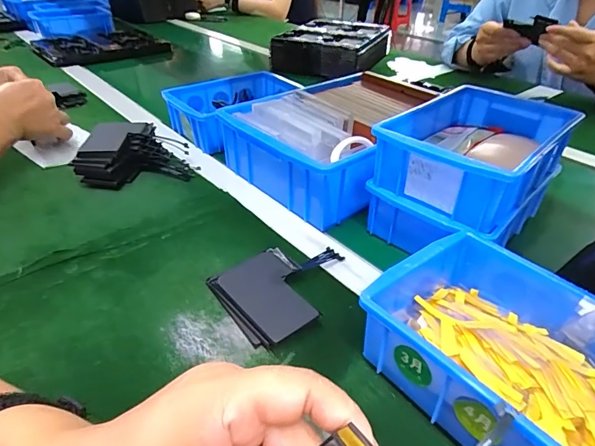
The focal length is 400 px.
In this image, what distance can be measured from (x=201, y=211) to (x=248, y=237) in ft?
0.245

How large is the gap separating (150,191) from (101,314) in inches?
7.75

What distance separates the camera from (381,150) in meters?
0.374

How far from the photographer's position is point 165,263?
387mm

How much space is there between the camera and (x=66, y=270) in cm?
37.7

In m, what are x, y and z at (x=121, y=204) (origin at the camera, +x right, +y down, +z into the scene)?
(-0.207, -0.022, 0.471)

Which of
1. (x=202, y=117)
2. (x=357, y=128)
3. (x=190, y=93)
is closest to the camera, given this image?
(x=357, y=128)

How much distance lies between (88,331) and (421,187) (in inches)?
12.15

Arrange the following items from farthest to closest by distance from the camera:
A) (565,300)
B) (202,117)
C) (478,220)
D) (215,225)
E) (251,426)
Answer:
(202,117) > (215,225) > (478,220) > (565,300) > (251,426)

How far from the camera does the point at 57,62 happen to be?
96.4 centimetres

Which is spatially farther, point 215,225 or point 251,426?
point 215,225

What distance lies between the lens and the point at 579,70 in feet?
2.271

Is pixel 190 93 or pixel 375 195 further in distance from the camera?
pixel 190 93

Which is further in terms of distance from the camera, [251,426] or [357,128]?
[357,128]

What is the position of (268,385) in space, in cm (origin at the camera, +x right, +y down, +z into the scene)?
(-1.1, 6.2, 15.3)

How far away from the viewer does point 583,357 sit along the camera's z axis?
0.285 metres

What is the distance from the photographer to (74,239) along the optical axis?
1.351 feet

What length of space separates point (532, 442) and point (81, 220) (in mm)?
449

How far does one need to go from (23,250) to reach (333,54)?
2.361 ft

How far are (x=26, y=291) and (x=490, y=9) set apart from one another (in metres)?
1.092

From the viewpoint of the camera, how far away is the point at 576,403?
24.9 cm

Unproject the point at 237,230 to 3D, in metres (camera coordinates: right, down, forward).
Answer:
(-0.065, 0.008, 0.436)

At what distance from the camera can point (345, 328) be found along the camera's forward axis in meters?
0.332
